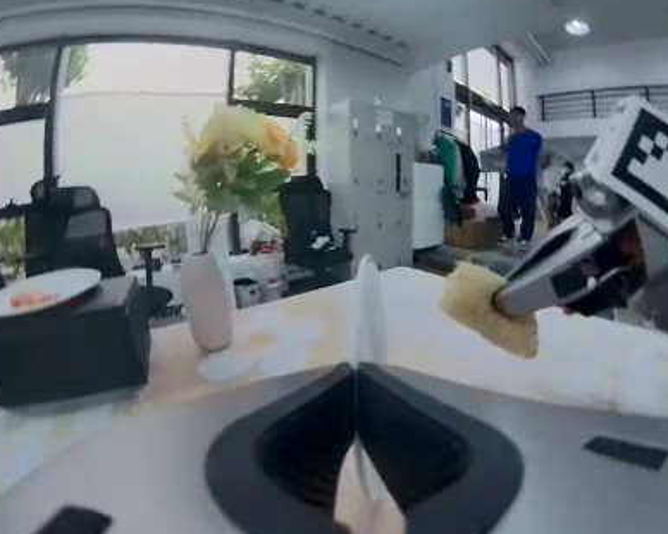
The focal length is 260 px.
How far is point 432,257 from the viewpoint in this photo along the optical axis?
269.2cm

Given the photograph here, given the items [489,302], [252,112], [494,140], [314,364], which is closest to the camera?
[489,302]

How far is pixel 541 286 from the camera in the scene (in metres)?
0.158

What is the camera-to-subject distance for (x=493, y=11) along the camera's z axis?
156.2 centimetres

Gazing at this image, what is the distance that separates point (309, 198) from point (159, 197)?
54.16 inches

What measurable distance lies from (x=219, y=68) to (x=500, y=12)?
2877 mm

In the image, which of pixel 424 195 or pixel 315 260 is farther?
pixel 424 195

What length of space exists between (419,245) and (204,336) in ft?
8.519

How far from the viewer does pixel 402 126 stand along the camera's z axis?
7.681 feet

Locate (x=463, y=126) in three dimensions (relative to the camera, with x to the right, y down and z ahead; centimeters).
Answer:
(190.9, -205.5, 320.5)

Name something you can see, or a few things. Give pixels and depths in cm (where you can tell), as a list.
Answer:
- plate (45, 293)
- sponge (486, 307): 19.6 cm

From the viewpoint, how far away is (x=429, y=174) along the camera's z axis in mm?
2547

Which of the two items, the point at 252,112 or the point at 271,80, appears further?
the point at 271,80

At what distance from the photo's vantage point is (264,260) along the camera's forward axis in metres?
2.340

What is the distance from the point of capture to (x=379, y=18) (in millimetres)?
1960

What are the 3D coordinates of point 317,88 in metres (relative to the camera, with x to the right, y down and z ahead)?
(-0.208, -1.921, 2.430)

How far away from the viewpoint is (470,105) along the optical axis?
3190mm

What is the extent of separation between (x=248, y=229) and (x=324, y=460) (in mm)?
2648
